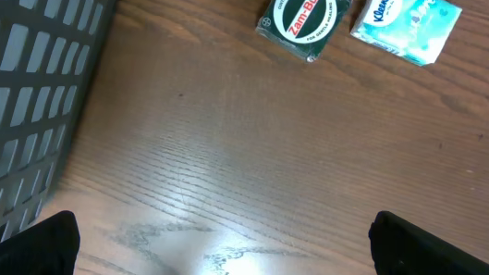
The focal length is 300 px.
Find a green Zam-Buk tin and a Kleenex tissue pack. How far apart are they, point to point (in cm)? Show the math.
Green Zam-Buk tin: at (308, 7), depth ≈ 26.3 cm
Kleenex tissue pack: at (407, 19), depth ≈ 25.7 cm
Difference in the image plane ≈ 8.5 cm
Depth difference = 26.3 − 25.7 = 0.6 cm
Straight-line distance = √(difference in the image plane² + depth difference²) = √(8.5² + 0.6²) = 8.5 cm
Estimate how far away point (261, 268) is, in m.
0.317
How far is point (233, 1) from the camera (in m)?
0.292
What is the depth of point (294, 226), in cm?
31.1
